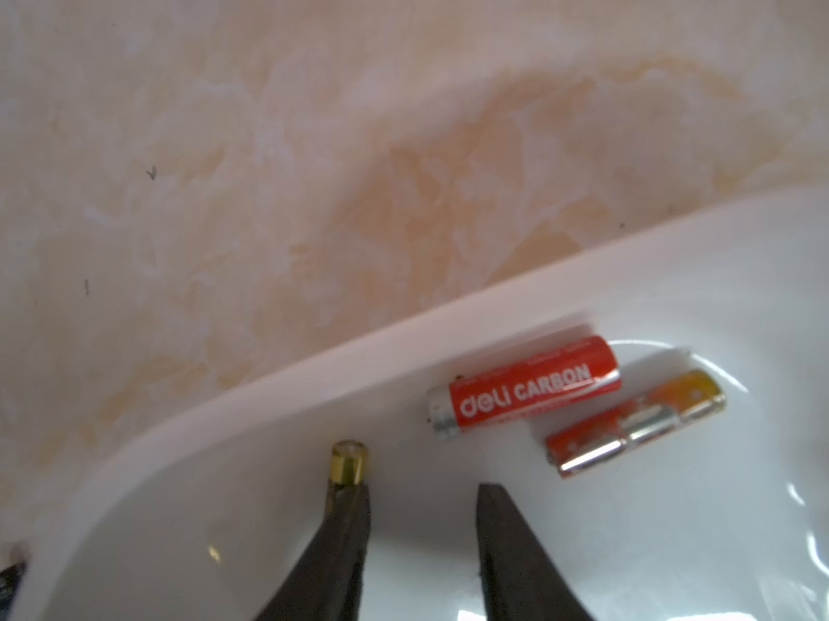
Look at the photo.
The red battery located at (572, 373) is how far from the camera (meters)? 0.090 meters
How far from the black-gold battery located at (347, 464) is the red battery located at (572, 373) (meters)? 0.069 meters
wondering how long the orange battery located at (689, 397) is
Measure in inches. 1.8 inches
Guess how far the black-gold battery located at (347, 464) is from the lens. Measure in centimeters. 10.5 centimeters
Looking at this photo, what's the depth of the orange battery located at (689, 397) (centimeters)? 9.1 centimeters
